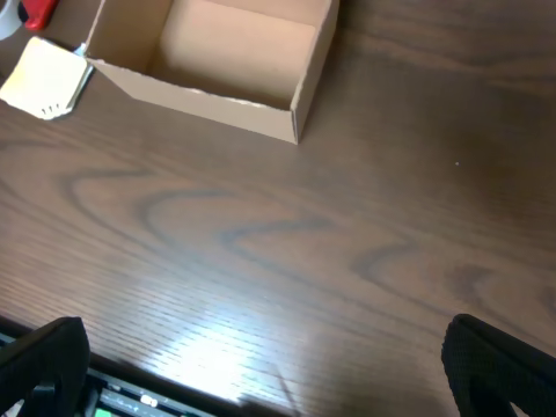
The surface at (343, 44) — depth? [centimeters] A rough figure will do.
Depth: 40 centimeters.
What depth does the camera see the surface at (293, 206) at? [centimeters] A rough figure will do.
Maybe 38 centimeters.
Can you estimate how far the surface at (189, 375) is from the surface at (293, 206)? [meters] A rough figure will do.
Close to 0.20 meters.
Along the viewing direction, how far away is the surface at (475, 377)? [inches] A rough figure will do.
That's 3 inches.
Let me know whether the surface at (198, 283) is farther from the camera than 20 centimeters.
Yep
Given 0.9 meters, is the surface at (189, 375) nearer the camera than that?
Yep
